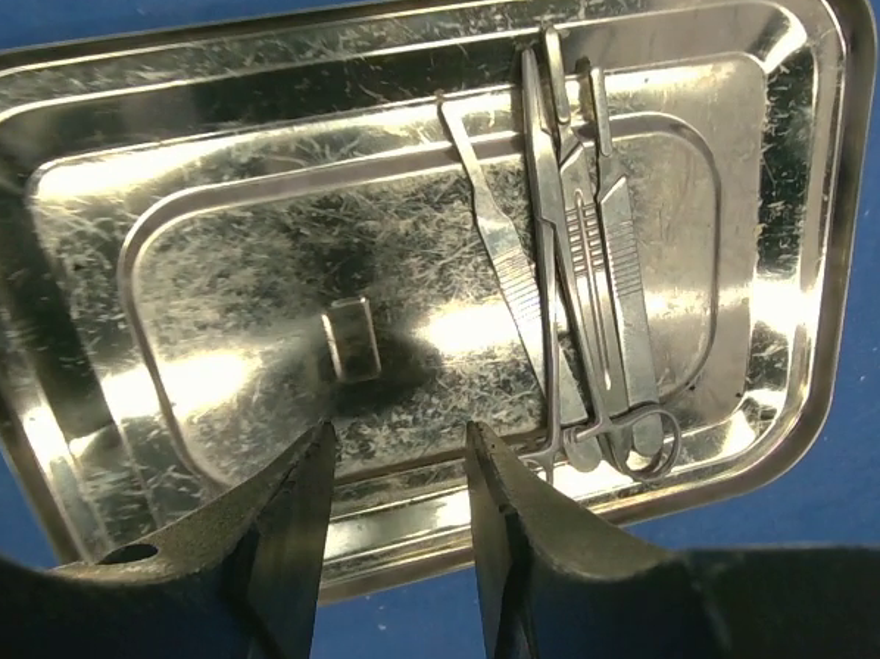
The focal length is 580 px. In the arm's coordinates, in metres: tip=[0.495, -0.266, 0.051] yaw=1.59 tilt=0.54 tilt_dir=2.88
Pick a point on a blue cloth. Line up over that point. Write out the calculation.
Blue cloth: at (412, 633)
Going straight down, the gripper lands at: (391, 392)
Error right in the image: about 0.006 m
Error up in the image: about -0.096 m
Image right, in the arm's axes = (cos(yaw), sin(yaw)) = (cos(1.59), sin(1.59)) = (-0.019, 1.000)
Image up, in the arm's axes = (-sin(yaw), cos(yaw)) = (-1.000, -0.019)
Move = error right * image right + error up * image up = 0.006 * (-0.019, 1.000) + (-0.096) * (-1.000, -0.019) = (0.096, 0.008) m
Goal = tip + move = (0.495, -0.266) + (0.096, 0.008) = (0.591, -0.258) m
Distance to move = sqrt(0.096^2 + 0.008^2) = 0.096 m
Already lined up (within 0.02 m)? 0.096 >= 0.02, so no
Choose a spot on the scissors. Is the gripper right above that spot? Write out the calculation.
Scissors: at (565, 234)
Going straight down, the gripper lands at: (391, 392)
Error right in the image: about 0.050 m
Error up in the image: about 0.046 m
Image right, in the arm's axes = (cos(yaw), sin(yaw)) = (cos(1.59), sin(1.59)) = (-0.019, 1.000)
Image up, in the arm's axes = (-sin(yaw), cos(yaw)) = (-1.000, -0.019)
Move = error right * image right + error up * image up = 0.050 * (-0.019, 1.000) + 0.046 * (-1.000, -0.019) = (-0.047, 0.049) m
Goal = tip + move = (0.495, -0.266) + (-0.047, 0.049) = (0.448, -0.217) m
Distance to move = sqrt((-0.047)^2 + 0.049^2) = 0.068 m
Lined up (within 0.02 m)? 0.068 >= 0.02, so no
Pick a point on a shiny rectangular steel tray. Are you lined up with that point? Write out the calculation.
Shiny rectangular steel tray: at (177, 197)
Going straight down, the gripper lands at: (391, 392)
Error right in the image: about -0.053 m
Error up in the image: about 0.057 m
Image right, in the arm's axes = (cos(yaw), sin(yaw)) = (cos(1.59), sin(1.59)) = (-0.019, 1.000)
Image up, in the arm's axes = (-sin(yaw), cos(yaw)) = (-1.000, -0.019)
Move = error right * image right + error up * image up = -0.053 * (-0.019, 1.000) + 0.057 * (-1.000, -0.019) = (-0.056, -0.054) m
Goal = tip + move = (0.495, -0.266) + (-0.056, -0.054) = (0.439, -0.320) m
Distance to move = sqrt((-0.056)^2 + (-0.054)^2) = 0.078 m
Lined up (within 0.02 m)? 0.078 >= 0.02, so no
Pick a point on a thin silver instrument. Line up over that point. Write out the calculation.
Thin silver instrument: at (514, 271)
Going straight down, the gripper lands at: (391, 392)
Error right in the image: about 0.036 m
Error up in the image: about 0.035 m
Image right, in the arm's axes = (cos(yaw), sin(yaw)) = (cos(1.59), sin(1.59)) = (-0.019, 1.000)
Image up, in the arm's axes = (-sin(yaw), cos(yaw)) = (-1.000, -0.019)
Move = error right * image right + error up * image up = 0.036 * (-0.019, 1.000) + 0.035 * (-1.000, -0.019) = (-0.036, 0.035) m
Goal = tip + move = (0.495, -0.266) + (-0.036, 0.035) = (0.459, -0.231) m
Distance to move = sqrt((-0.036)^2 + 0.035^2) = 0.050 m
Already lined up (within 0.02 m)? 0.050 >= 0.02, so no
